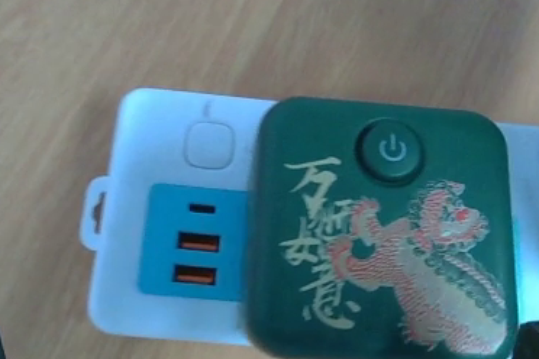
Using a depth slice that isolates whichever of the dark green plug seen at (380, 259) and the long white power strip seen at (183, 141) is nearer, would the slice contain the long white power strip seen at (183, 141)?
No.
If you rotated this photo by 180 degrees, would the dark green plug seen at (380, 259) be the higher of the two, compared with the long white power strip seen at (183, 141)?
Yes.
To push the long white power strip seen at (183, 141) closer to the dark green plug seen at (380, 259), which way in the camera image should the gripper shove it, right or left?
Right.
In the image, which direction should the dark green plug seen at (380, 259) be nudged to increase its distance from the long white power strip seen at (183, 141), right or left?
Right.
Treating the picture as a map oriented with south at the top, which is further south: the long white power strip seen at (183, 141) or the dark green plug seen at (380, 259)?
The long white power strip.
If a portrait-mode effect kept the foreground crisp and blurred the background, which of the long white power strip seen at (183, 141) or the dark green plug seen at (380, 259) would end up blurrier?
The long white power strip.
